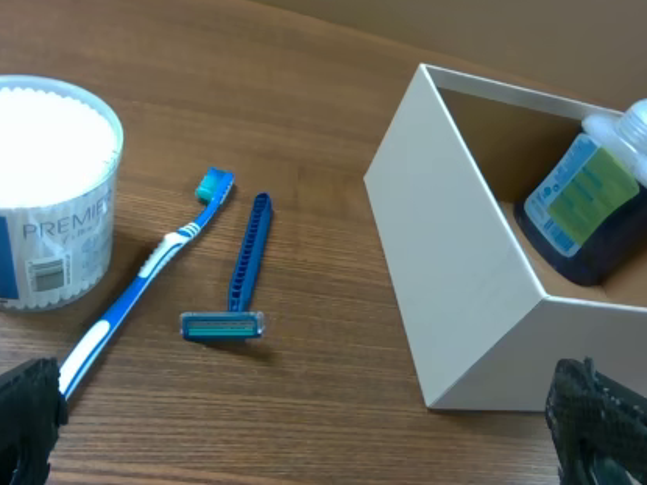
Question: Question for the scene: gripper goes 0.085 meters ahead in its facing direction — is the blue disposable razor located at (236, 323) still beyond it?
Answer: yep

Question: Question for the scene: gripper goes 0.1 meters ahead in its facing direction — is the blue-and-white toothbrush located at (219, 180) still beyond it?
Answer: yep

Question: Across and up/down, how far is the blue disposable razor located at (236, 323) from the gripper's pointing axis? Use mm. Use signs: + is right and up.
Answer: (-36, -92)

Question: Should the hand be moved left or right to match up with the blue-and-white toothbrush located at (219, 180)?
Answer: left

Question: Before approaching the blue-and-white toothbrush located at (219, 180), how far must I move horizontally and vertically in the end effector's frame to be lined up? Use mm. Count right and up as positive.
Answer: (-59, -60)

